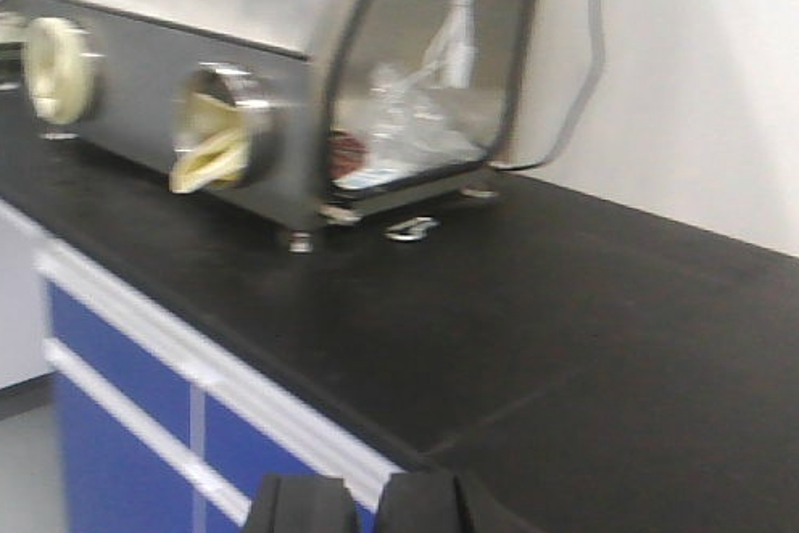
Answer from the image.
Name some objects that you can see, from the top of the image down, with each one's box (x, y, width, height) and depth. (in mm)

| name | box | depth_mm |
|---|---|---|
| white object | [23, 18, 72, 108] | 1025 |
| yellow rubber glove | [171, 95, 79, 98] | 878 |
| small metal clamp | [385, 216, 55, 26] | 951 |

